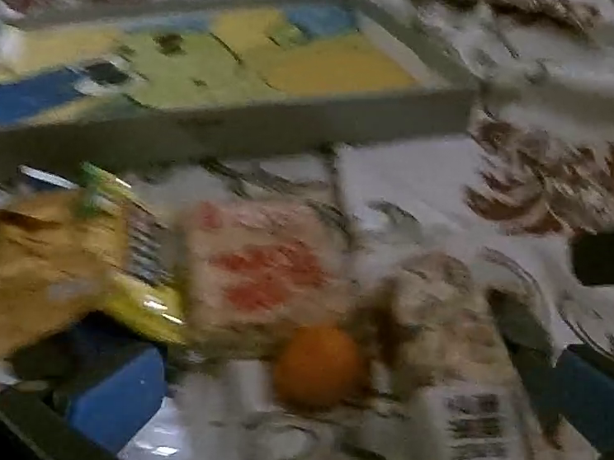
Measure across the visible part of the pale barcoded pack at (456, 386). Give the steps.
True size ≈ 4.2 cm
Opposite edges: (407, 408), (512, 363)
Size in the image = √((512 − 407)² + (408 − 363)²) = 114 px
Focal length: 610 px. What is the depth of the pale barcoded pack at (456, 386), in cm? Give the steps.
Distance from the camera = focal length × true size / size in the image = 610 × 4.2 / 114 = 22.5 cm
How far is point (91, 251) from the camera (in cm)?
21.3
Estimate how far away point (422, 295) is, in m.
0.245
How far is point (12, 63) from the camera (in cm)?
45.0
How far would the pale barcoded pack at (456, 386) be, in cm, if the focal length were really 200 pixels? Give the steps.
Distance from the camera = focal length × true size / size in the image = 200 × 4.2 / 114 = 7.4 cm
